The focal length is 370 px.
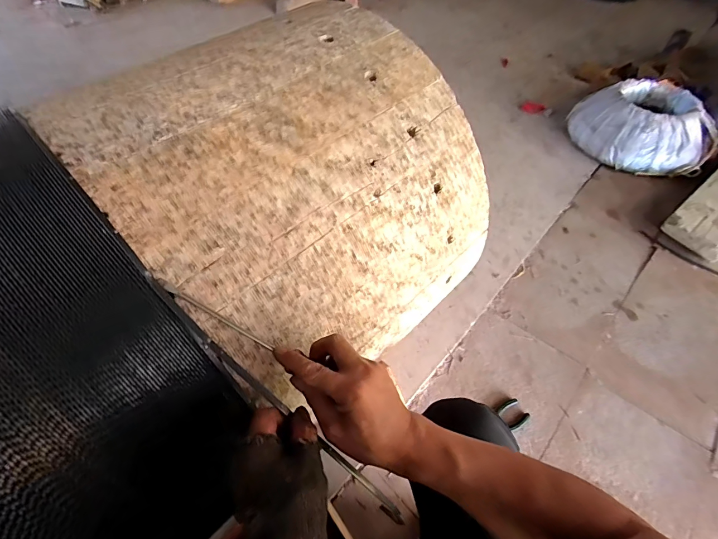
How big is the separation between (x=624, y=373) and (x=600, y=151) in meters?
0.78

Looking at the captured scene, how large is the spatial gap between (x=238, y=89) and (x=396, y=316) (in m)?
0.38

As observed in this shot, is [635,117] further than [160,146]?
Yes

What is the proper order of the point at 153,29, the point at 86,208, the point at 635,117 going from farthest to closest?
the point at 153,29 → the point at 635,117 → the point at 86,208

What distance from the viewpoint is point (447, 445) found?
359 millimetres

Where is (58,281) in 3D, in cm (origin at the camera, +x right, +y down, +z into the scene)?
(-26.2, 1.0, 31.6)

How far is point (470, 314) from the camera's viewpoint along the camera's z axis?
3.528 ft

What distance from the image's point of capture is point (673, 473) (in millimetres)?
867

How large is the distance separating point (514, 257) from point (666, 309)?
0.42 metres

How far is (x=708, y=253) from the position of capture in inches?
43.48

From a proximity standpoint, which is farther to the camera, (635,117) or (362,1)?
(362,1)

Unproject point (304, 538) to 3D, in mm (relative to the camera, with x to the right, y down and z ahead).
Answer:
(-41, 202, 281)

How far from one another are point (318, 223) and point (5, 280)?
290 millimetres

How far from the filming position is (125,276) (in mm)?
338

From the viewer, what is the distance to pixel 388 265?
506 millimetres

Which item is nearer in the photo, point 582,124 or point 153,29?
point 582,124

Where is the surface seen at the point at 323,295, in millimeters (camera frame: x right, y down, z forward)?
(-44, 32, 449)

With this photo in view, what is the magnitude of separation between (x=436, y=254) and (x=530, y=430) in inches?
23.72

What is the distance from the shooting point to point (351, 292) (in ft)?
1.55

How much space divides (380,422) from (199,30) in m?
2.28

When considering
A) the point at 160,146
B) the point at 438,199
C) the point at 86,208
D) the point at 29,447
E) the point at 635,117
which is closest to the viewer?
the point at 29,447

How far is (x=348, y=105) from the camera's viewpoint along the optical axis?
478 millimetres

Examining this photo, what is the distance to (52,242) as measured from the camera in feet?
1.06
